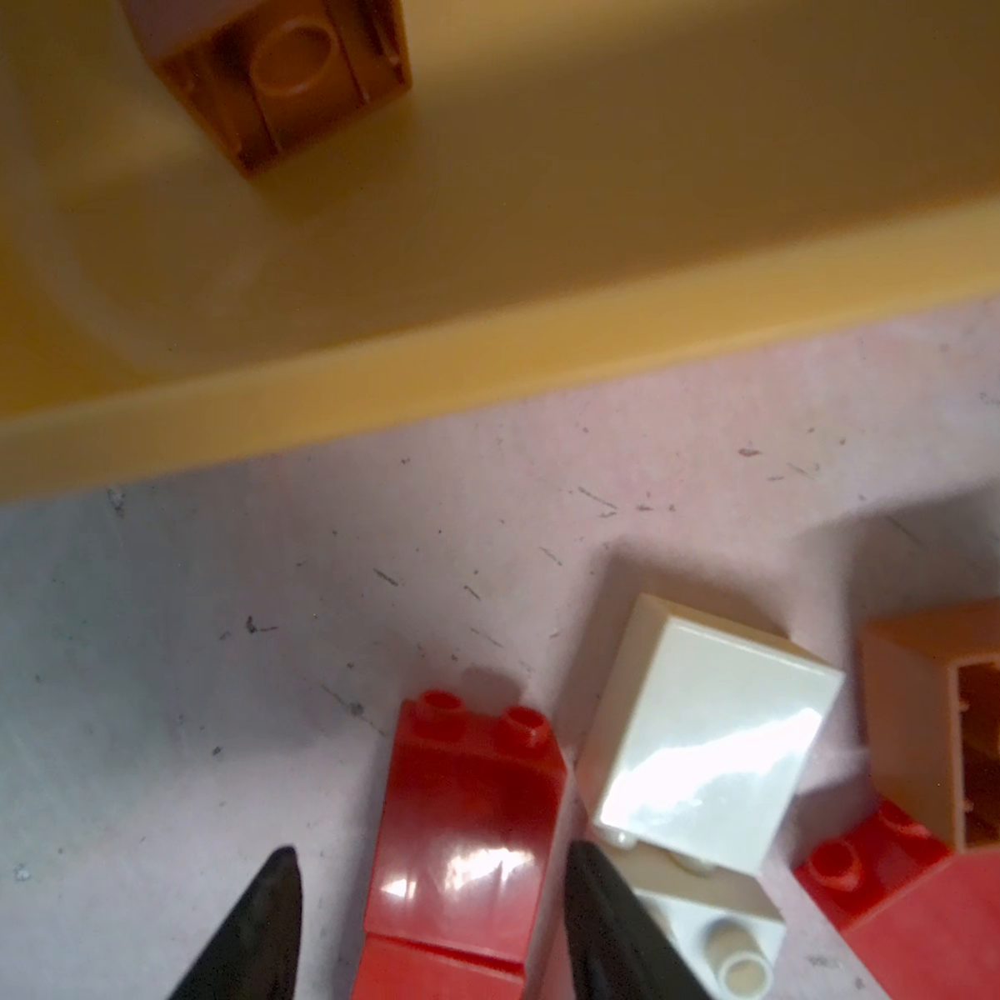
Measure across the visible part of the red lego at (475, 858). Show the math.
Actual span ≈ 3.1 cm
Edge pixels: (378, 841), (546, 872)
Span in pixels = √((546 - 378)² + (872 - 841)²) = 171 px
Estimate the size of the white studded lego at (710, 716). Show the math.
Actual span ≈ 3.9 cm
Edge pixels: (663, 846), (744, 627)
Span in pixels = √((744 - 663)² + (846 - 627)²) = 233 px
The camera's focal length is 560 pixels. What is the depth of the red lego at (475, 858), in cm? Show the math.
Depth = focal length × actual span / span in pixels = 560 × 3.1 / 171 = 10.2 cm
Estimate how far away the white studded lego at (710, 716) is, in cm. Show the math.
Depth = focal length × actual span / span in pixels = 560 × 3.9 / 233 = 9.4 cm
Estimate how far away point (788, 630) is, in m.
0.106
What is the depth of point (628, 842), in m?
0.104
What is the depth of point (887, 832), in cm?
10.6
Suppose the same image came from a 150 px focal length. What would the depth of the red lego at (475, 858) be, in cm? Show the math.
Depth = focal length × actual span / span in pixels = 150 × 3.1 / 171 = 2.7 cm
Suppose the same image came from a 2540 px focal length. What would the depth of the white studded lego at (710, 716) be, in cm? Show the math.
Depth = focal length × actual span / span in pixels = 2540 × 3.9 / 233 = 42.5 cm
